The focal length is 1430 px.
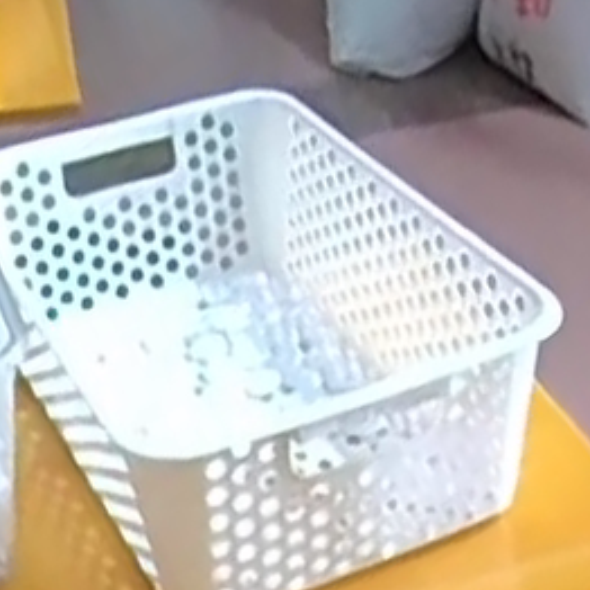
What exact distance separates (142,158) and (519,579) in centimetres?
31.9

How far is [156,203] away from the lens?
2.747ft

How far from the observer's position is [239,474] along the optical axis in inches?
22.75

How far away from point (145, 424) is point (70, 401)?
1.98 inches

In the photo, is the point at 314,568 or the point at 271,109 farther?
the point at 271,109

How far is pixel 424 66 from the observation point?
90.56 inches

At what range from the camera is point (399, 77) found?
7.584 feet

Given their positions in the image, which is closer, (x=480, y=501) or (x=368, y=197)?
(x=480, y=501)

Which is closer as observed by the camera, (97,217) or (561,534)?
(561,534)

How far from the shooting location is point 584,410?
91.52 inches

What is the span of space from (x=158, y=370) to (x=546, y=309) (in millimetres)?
244

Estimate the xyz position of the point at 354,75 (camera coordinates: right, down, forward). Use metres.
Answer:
(0.097, -0.358, 2.354)

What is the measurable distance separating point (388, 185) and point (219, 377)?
0.456 ft

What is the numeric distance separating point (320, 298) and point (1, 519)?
10.76 inches

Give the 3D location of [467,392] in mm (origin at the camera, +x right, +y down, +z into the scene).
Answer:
(73, 41, 608)

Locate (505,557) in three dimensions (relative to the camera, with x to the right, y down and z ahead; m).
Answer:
(0.102, 0.127, 0.695)

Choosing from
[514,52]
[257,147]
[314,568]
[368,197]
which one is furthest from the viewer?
[514,52]

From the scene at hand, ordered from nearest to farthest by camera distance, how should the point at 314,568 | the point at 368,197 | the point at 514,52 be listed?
1. the point at 314,568
2. the point at 368,197
3. the point at 514,52

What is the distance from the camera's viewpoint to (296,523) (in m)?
0.60

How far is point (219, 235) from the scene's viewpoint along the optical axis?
2.802 ft

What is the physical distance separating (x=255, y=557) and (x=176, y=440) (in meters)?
0.13

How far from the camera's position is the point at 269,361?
786mm

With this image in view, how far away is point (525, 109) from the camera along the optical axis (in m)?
2.15
